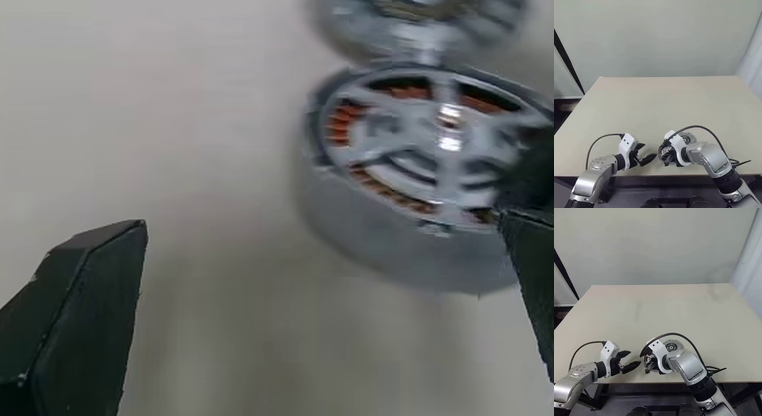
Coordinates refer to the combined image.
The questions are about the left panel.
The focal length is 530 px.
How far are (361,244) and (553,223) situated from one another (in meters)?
0.087

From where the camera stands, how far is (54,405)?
6.3 centimetres

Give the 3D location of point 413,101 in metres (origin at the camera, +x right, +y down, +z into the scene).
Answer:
(0.047, -0.037, 0.181)

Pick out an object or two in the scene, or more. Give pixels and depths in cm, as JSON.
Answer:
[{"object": "spoked rotor", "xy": [435, 132], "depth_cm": 17.4}]

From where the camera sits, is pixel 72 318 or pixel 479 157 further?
pixel 479 157

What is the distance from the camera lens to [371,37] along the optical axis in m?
0.213

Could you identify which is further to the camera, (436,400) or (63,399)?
(436,400)

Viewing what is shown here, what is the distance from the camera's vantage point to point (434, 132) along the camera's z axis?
0.573 feet

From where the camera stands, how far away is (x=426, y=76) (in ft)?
0.609

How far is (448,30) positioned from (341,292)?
0.123 metres

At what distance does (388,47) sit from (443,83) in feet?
0.119

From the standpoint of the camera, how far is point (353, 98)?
0.586 feet

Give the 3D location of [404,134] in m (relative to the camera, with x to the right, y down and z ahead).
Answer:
(0.042, -0.024, 0.173)

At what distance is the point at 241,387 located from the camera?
14.9cm

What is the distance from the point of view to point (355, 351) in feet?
0.533

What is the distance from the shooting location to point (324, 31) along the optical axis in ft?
0.739

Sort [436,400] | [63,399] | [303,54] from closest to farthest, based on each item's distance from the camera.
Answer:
[63,399] → [436,400] → [303,54]

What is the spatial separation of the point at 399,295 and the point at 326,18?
0.408 ft
